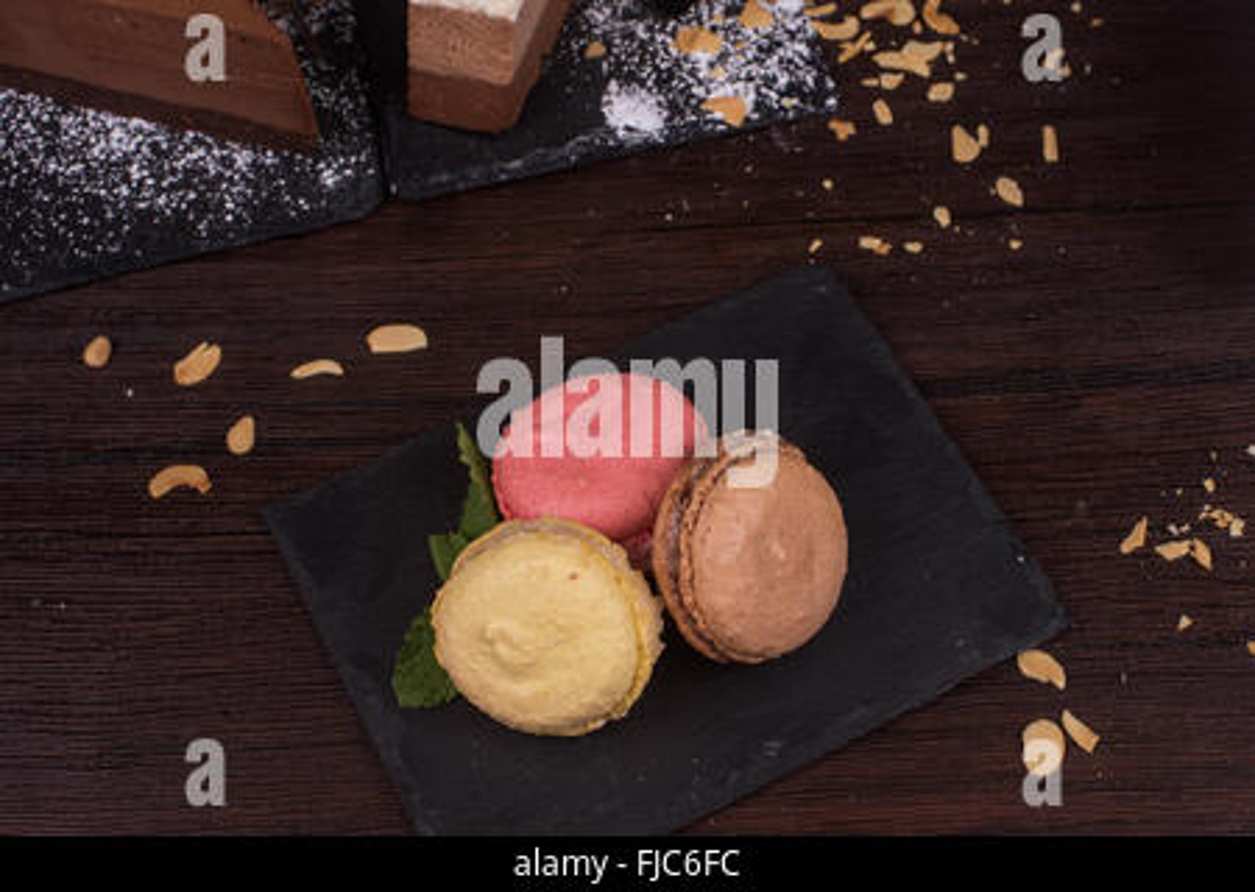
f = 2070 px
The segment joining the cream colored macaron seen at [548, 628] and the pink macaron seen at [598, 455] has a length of 4 centimetres.
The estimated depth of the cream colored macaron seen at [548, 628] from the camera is 39 centimetres.
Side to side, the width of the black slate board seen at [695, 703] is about 9 centimetres.
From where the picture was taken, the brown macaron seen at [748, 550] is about 40 centimetres away.
